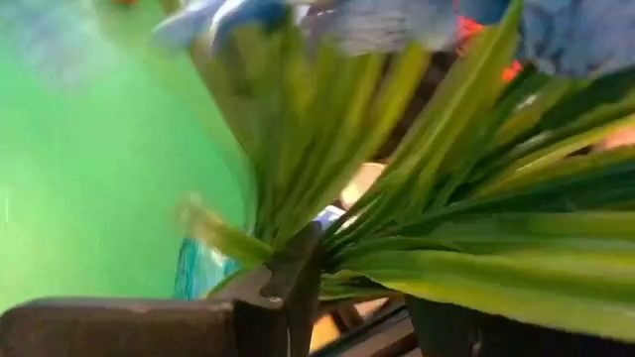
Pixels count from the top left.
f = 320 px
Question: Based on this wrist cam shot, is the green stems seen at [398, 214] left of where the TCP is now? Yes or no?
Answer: No.

